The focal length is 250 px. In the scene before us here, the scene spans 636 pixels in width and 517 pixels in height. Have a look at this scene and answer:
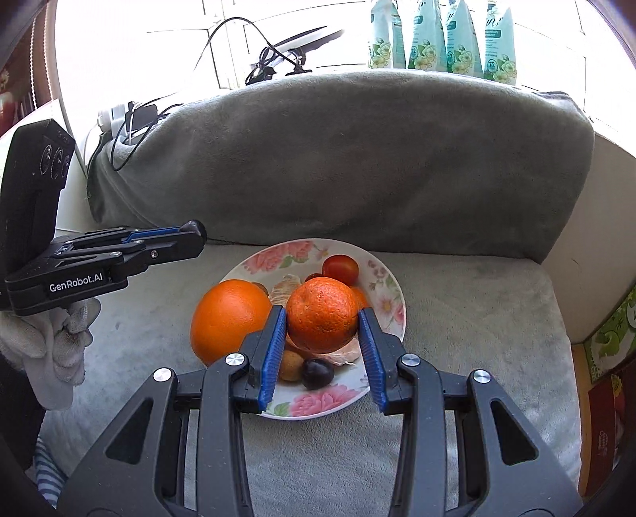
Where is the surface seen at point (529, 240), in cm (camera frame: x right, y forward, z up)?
(23.9, 20.3, 1.2)

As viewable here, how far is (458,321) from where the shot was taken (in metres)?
0.193

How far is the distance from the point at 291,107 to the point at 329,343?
0.188 meters

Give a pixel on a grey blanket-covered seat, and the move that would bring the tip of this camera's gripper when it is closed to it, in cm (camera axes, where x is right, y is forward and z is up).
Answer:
[456,318], offset (12.6, 6.6, -2.6)

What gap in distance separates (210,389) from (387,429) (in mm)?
141

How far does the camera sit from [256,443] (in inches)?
5.53

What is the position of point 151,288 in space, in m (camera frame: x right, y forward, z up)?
(-0.238, 0.284, -0.052)

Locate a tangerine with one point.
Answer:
[322,315]

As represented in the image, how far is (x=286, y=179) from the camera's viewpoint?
244mm

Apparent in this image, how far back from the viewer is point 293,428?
0.490 ft

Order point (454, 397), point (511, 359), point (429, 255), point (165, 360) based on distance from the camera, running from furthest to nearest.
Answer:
point (429, 255)
point (165, 360)
point (511, 359)
point (454, 397)

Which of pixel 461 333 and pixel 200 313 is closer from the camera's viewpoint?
pixel 200 313

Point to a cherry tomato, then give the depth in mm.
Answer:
[340, 268], 213 mm

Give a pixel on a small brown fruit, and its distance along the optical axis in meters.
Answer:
(289, 365), 0.170 meters

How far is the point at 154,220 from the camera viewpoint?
34.4cm

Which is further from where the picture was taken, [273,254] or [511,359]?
[273,254]

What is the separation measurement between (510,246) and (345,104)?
234 millimetres

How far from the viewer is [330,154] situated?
8.39 inches

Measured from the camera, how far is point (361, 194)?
9.30 inches

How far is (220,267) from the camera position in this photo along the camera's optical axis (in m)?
0.296

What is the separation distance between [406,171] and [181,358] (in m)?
0.284

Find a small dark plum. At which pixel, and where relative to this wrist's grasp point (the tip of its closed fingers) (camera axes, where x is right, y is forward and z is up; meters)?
(317, 373), offset (-0.003, 0.028, -0.049)

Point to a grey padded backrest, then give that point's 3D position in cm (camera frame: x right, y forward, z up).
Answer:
(338, 158), at (1.7, 21.5, 8.5)
